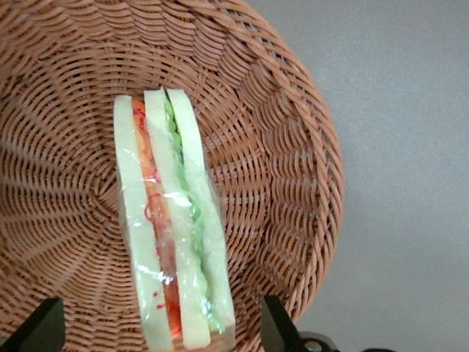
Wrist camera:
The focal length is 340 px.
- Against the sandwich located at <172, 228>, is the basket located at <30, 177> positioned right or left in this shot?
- left
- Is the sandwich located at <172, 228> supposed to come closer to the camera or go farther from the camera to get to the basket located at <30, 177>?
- farther
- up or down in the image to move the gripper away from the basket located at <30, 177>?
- down
